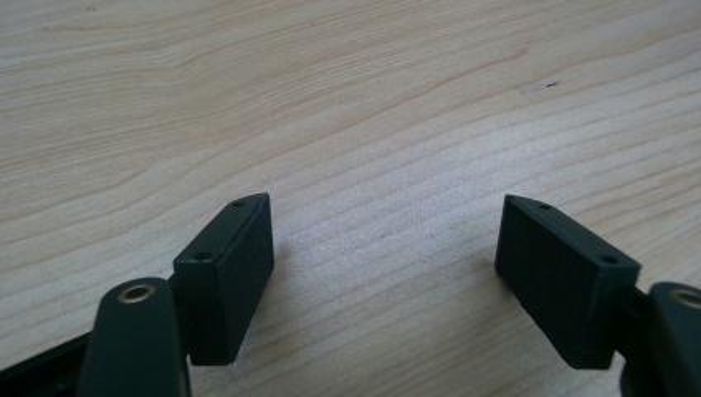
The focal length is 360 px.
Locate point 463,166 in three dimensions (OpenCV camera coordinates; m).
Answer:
(0.039, -0.011, 0.125)

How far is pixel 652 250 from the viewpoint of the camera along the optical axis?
109 mm

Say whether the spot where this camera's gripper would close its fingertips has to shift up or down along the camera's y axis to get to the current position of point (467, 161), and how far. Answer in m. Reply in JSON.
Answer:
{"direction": "up", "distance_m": 0.021}

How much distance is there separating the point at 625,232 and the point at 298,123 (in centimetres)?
11.5

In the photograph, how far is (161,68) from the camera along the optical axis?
148mm

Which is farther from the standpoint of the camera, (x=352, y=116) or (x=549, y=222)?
(x=352, y=116)

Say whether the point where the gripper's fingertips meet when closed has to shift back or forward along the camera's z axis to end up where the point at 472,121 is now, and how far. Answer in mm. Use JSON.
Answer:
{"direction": "forward", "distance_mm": 21}

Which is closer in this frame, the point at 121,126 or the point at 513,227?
the point at 513,227

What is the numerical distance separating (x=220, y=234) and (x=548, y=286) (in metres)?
0.067

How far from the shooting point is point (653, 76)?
5.74 inches

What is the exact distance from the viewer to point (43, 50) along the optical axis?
0.153m

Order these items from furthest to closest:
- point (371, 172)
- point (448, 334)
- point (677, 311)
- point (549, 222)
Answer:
point (371, 172), point (448, 334), point (549, 222), point (677, 311)

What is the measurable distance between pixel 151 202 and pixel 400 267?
8.4 centimetres

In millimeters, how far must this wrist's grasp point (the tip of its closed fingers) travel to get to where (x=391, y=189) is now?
13

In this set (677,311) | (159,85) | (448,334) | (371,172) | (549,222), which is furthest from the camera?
(159,85)

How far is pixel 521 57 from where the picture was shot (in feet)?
0.498

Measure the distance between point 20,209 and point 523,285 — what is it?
0.152 meters

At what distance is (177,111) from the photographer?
13.7 cm

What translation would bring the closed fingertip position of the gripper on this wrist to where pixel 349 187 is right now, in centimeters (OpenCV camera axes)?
(-1.0, -1.1, 0.7)

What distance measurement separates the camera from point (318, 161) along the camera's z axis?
0.412ft

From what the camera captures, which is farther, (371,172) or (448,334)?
(371,172)

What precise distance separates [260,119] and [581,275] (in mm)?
112

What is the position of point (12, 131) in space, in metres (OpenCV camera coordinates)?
(-0.125, -0.025, 0.132)

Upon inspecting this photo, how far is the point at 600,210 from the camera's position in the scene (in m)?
0.116

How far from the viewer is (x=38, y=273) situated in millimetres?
106

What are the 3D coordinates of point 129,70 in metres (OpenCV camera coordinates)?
(-0.092, -0.053, 0.148)

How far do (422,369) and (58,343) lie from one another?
0.098 m
